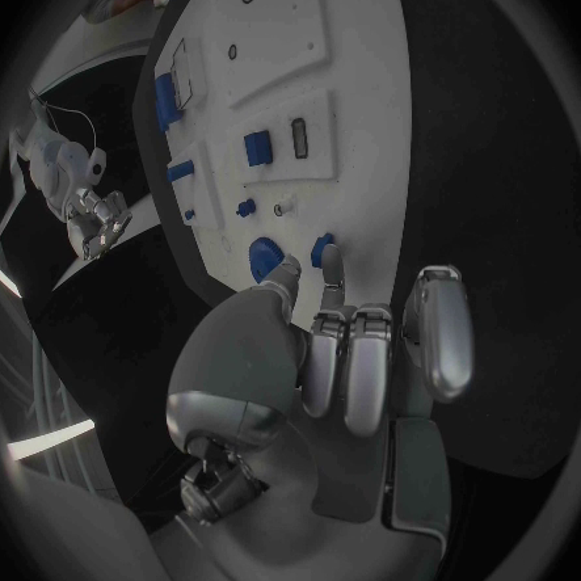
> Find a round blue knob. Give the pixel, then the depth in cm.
<264, 260>, 18.4 centimetres
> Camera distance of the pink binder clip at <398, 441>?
not in the image
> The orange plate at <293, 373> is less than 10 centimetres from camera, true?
not in frame
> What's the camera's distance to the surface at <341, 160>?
~10.6 centimetres
